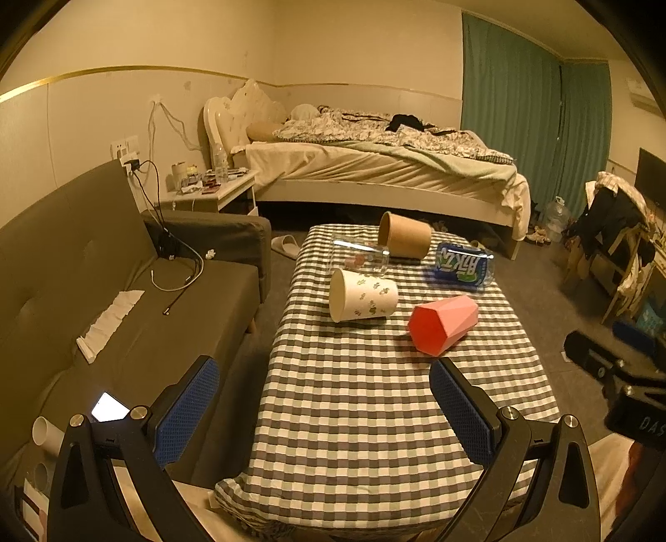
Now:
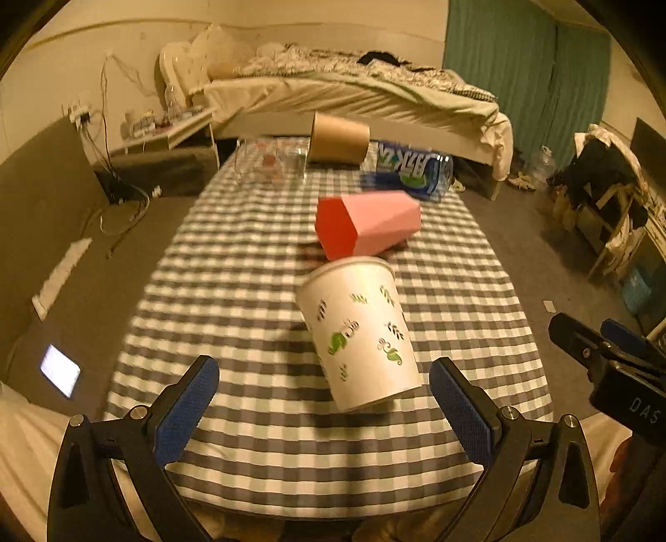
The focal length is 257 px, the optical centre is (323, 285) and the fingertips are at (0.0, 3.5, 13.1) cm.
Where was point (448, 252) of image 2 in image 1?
[494, 337]
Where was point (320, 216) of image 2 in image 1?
[415, 320]
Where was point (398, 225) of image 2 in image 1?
[468, 324]
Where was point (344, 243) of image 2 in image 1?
[434, 342]
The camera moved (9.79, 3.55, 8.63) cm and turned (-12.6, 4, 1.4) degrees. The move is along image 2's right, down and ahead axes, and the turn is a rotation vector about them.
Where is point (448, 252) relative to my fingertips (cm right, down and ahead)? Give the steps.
Same point in image 1: (494, 337)
Lens distortion: too large to triangulate
Estimated depth ~ 26.4 cm
Right of the camera ~ 14.1 cm
Down from the camera ~ -3.7 cm
From the fingertips = (right, down, depth) - fingertips = (14.1, -3.7, 26.4) - (0.0, 3.5, 13.1) = (14.1, -7.2, 13.3) cm
Would the fingertips close on that exact spot? no
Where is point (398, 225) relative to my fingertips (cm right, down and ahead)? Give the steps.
Same point in image 1: (468, 324)
Lens distortion: too large to triangulate
Estimated depth ~ 22.6 cm
Right of the camera ~ 6.9 cm
Down from the camera ~ -5.6 cm
From the fingertips = (right, down, depth) - fingertips = (6.9, -5.6, 22.6) - (0.0, 3.5, 13.1) = (6.9, -9.1, 9.5) cm
Would the fingertips close on that exact spot? no
